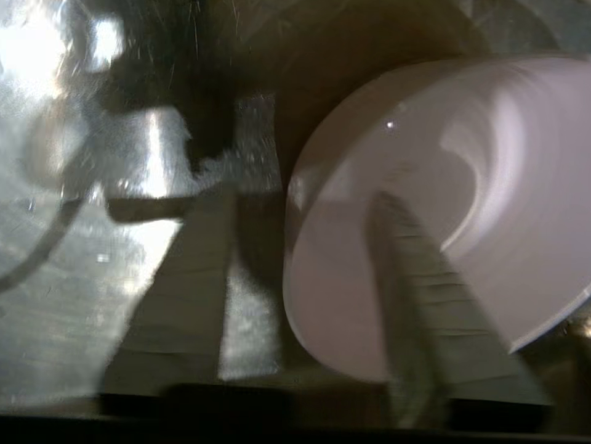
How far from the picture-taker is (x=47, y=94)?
0.402ft

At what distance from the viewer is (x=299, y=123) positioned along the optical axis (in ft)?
0.485

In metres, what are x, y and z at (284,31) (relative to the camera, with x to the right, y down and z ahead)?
(-0.004, -0.064, 0.133)

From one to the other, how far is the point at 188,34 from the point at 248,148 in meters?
0.043

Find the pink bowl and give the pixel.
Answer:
[483, 185]

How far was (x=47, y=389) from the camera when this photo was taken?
0.171 metres

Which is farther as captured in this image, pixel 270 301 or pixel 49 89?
pixel 270 301

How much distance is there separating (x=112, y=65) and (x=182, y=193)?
0.049 meters

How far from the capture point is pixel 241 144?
14.4cm

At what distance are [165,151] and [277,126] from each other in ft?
0.137

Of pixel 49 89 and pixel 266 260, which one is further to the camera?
pixel 266 260

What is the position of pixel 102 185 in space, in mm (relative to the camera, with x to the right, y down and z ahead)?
(-70, -13, 138)

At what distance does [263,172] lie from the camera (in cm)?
15.3

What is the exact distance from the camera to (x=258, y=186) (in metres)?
0.155

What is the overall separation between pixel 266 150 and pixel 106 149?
0.057 metres

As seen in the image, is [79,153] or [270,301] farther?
[270,301]

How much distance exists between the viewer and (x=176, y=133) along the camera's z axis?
0.137m

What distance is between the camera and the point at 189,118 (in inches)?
5.30
